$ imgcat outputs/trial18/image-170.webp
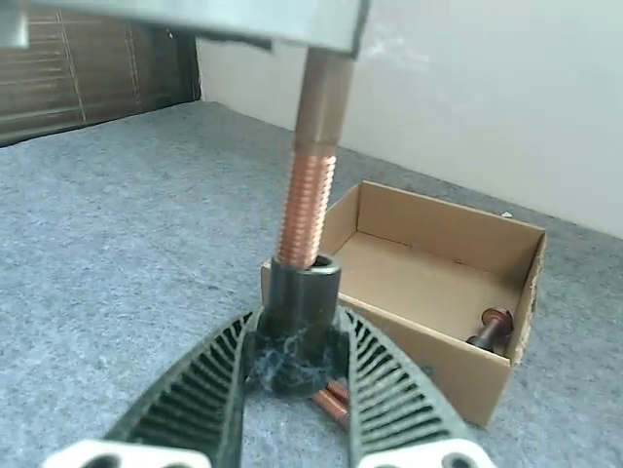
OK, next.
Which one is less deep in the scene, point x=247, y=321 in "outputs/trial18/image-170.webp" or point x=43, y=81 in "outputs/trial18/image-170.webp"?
point x=247, y=321 in "outputs/trial18/image-170.webp"

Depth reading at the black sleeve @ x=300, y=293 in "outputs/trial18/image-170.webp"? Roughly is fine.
about 104 millimeters

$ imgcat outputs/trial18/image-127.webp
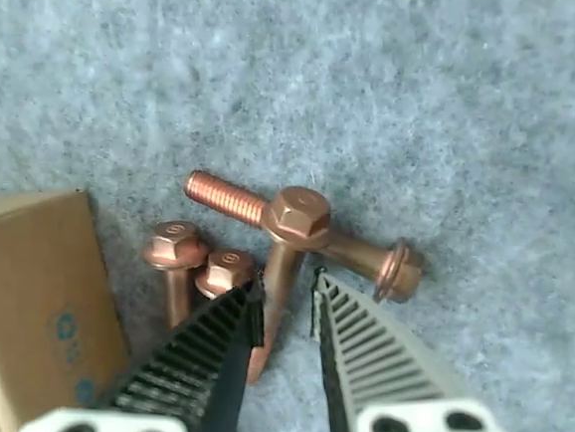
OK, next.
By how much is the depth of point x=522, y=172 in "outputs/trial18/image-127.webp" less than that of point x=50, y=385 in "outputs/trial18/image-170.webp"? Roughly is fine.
136 millimeters

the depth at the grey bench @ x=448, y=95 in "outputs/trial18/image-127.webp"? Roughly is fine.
about 122 millimeters

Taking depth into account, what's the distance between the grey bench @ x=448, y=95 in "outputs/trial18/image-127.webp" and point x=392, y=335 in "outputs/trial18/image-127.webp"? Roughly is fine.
about 68 millimeters

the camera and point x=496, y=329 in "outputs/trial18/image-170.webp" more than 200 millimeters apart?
yes

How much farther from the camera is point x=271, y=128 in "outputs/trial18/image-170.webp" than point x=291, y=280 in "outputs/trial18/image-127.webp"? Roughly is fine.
529 millimeters

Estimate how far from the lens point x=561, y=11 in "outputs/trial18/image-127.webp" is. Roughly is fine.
about 111 millimeters

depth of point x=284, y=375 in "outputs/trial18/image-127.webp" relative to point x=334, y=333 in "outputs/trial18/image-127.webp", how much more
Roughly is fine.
about 61 millimeters

